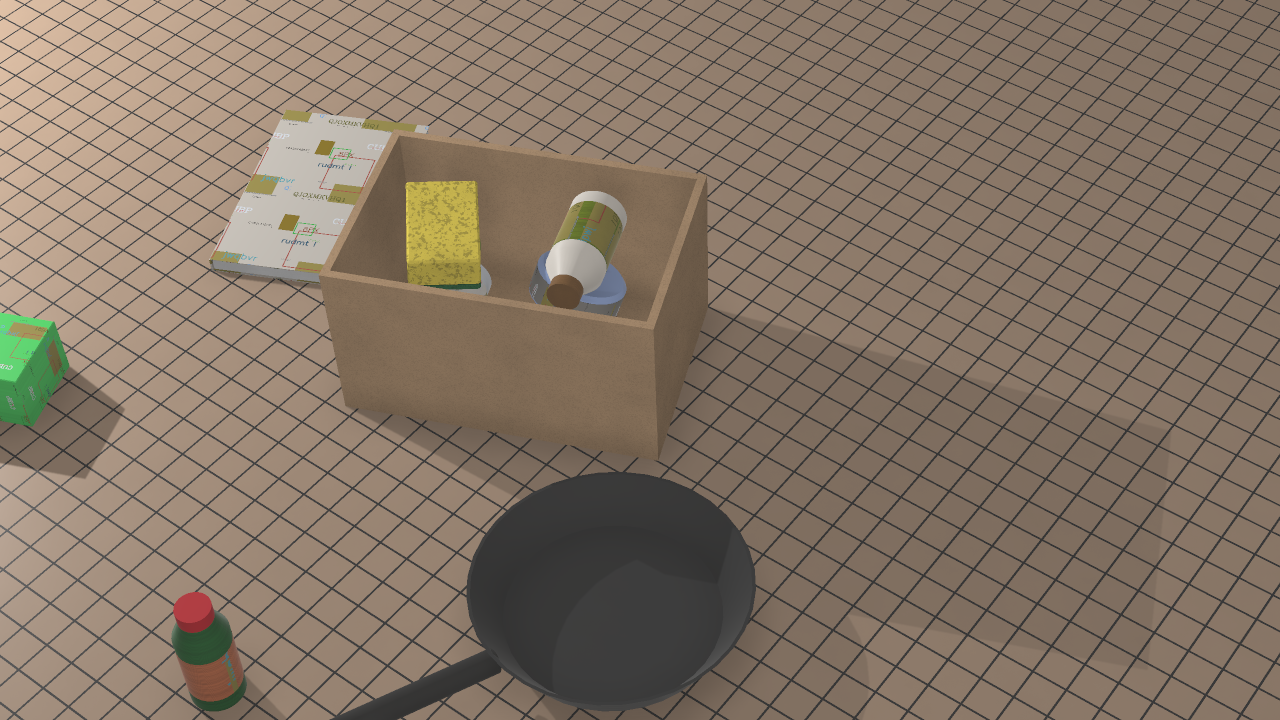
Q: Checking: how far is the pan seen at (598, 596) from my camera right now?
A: About 1.70 metres
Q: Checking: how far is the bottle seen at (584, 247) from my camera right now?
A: About 1.76 metres
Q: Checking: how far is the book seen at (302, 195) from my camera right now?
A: About 2.04 metres
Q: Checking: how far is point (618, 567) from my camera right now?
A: About 1.72 metres
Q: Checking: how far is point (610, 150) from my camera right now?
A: About 2.10 metres
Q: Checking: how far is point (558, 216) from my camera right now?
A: About 1.89 metres
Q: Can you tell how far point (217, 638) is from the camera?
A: About 1.58 metres
